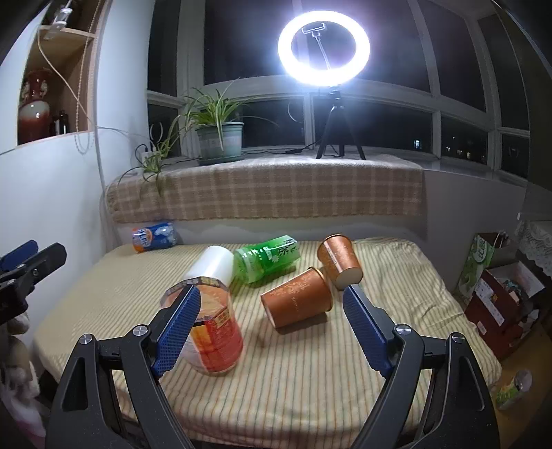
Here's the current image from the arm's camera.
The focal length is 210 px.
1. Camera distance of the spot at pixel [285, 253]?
Roughly 39.0 cm from the viewpoint.
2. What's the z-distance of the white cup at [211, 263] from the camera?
The white cup at [211, 263] sits about 32.5 cm away.
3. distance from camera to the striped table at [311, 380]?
19.5 cm.
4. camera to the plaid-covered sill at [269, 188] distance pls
The plaid-covered sill at [269, 188] sits about 48.7 cm away.
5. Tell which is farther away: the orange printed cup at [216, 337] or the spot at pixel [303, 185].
I'd go with the spot at pixel [303, 185].
